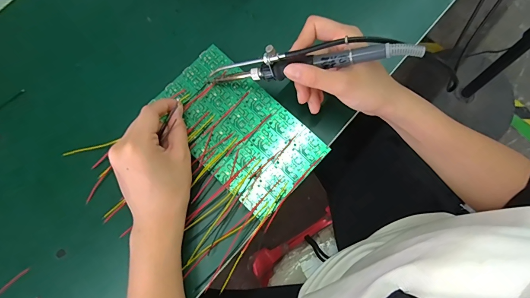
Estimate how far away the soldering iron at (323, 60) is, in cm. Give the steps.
Opposite edges: (212, 72), (425, 48)
Actual size across the view ≈ 19.9 cm
Size in the image = √((425 − 212)² + (72 − 48)²) = 214 px
Focal length ≈ 330 px
Distance = focal length × actual size ÷ size in the image = 330 × 19.9 ÷ 214 = 30.7 cm
